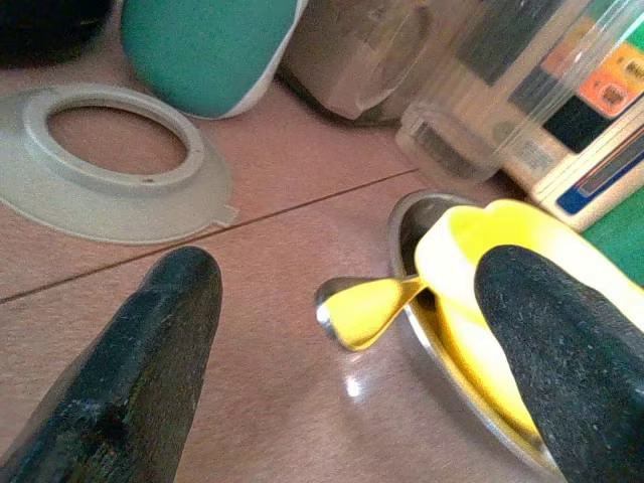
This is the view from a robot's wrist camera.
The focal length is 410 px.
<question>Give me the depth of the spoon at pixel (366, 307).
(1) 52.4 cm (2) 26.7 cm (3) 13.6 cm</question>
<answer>(3)</answer>
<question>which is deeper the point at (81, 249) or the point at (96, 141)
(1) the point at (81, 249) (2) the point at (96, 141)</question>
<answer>(2)</answer>
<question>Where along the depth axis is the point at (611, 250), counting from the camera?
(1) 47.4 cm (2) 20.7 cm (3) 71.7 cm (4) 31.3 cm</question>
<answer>(4)</answer>
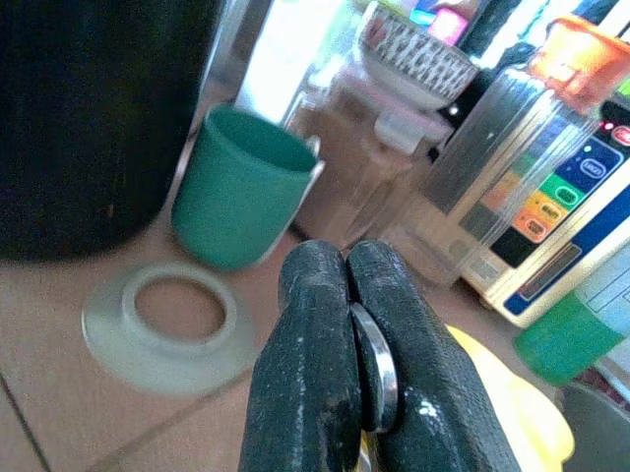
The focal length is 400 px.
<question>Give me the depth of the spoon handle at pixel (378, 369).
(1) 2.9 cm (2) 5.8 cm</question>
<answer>(2)</answer>
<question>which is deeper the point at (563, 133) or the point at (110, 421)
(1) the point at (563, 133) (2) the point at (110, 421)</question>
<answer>(1)</answer>
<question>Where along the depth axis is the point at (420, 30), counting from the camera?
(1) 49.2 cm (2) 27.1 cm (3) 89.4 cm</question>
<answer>(2)</answer>
